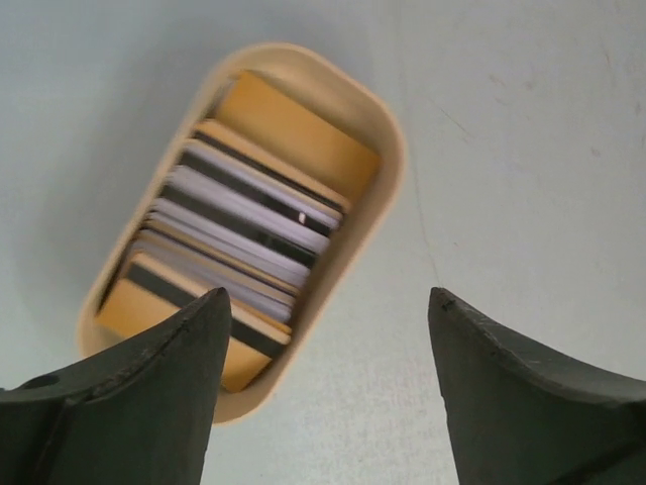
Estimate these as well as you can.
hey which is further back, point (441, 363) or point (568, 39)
point (568, 39)

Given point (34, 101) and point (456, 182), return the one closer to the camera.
point (34, 101)

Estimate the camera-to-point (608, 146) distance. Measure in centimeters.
26.7

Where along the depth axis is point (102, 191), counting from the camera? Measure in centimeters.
23.3

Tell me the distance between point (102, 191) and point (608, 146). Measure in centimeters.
30.1

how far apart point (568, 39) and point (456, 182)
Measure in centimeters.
10.4

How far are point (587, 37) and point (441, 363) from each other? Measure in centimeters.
23.2

